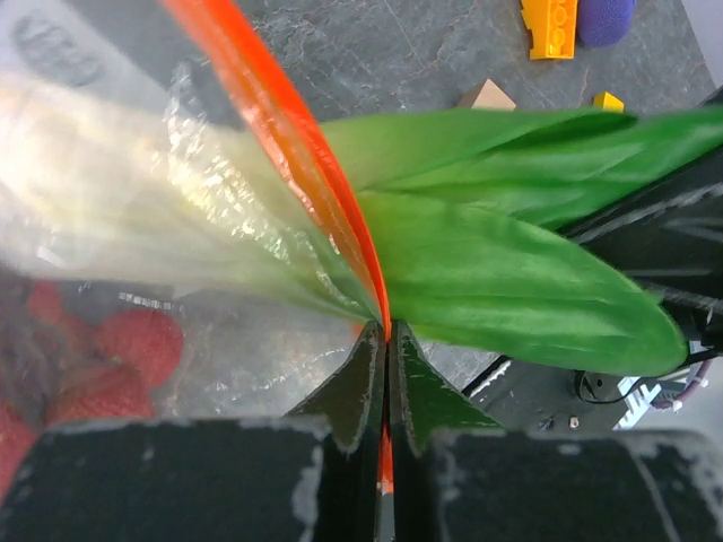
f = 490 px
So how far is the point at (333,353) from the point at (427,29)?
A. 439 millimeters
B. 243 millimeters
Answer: B
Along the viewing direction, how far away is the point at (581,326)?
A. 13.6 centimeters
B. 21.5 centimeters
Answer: A
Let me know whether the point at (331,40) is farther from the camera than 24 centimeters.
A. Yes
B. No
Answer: A
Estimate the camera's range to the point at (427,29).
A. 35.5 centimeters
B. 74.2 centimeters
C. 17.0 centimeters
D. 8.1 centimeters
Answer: A
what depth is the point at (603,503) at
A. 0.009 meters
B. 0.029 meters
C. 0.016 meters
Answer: B
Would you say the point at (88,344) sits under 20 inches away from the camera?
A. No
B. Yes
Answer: B
